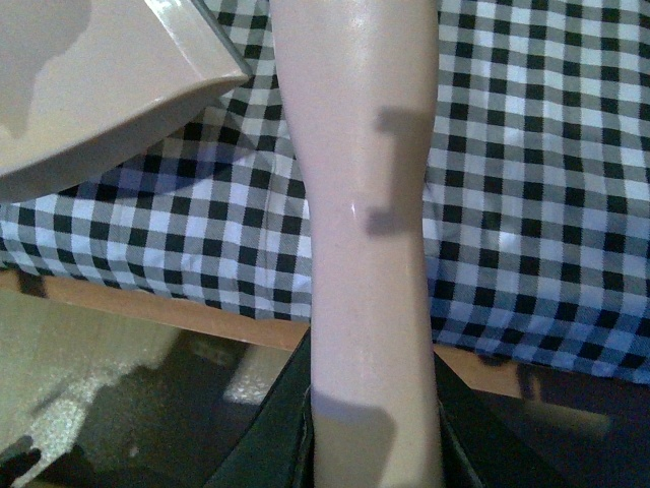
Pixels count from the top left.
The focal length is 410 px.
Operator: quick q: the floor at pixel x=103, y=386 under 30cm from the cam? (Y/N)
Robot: N
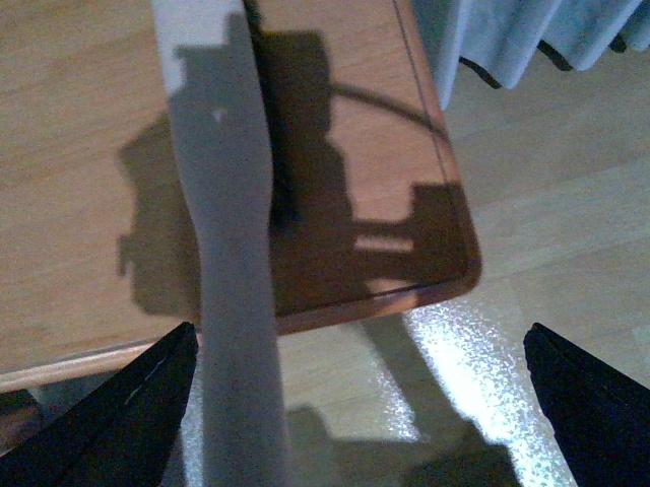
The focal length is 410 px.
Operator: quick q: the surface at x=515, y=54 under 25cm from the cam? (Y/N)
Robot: N
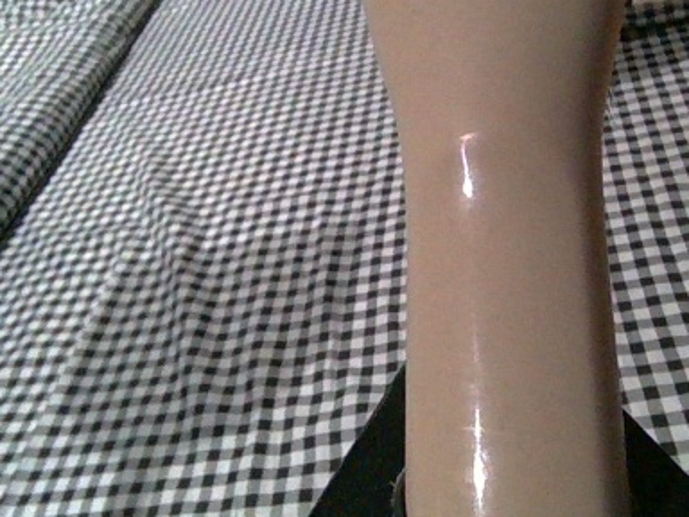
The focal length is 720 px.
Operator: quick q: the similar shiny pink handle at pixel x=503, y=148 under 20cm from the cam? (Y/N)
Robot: Y
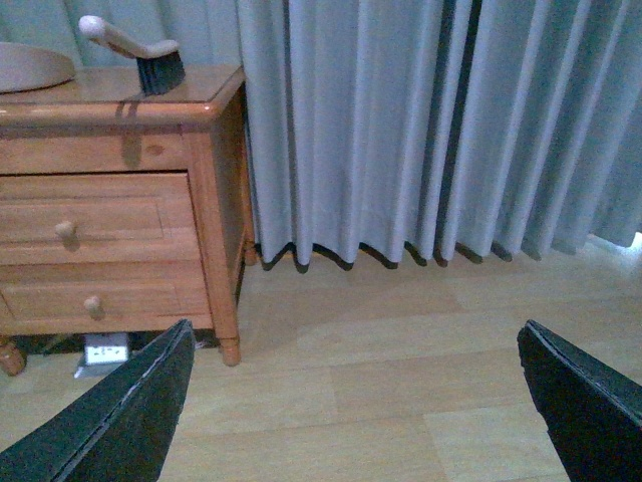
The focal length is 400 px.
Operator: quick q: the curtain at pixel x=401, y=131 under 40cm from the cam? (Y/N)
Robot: N
